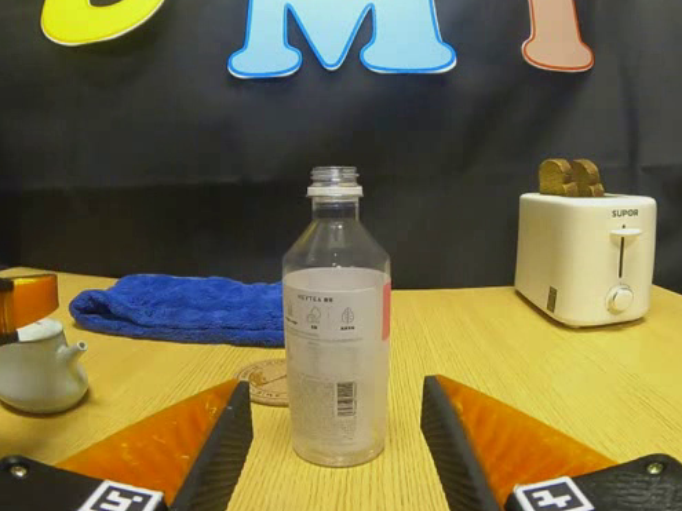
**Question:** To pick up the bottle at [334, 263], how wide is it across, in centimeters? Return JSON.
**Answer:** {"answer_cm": 5.3}

